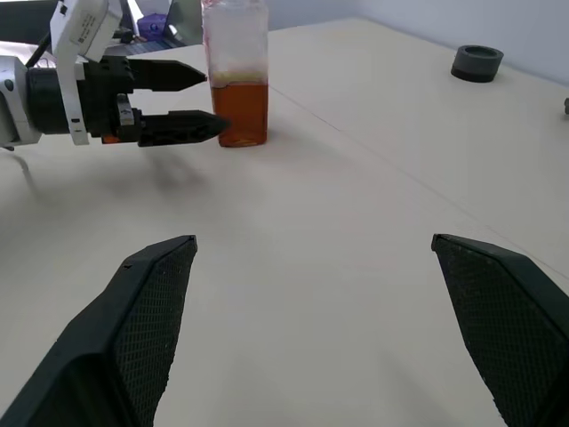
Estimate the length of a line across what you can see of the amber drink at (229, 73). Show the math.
Actual size ≈ 5.3 cm
Edge pixels: (209, 73), (268, 73)
Size in pixels = 268 - 209 = 59 px
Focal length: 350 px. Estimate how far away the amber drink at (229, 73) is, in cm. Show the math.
Distance = focal length × actual size / size in pixels = 350 × 5.3 / 59 = 31.4 cm
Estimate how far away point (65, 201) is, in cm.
29.2
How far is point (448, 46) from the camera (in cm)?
63.9
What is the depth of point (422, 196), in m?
0.308
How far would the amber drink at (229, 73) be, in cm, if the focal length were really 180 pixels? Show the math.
Distance = focal length × actual size / size in pixels = 180 × 5.3 / 59 = 16.2 cm
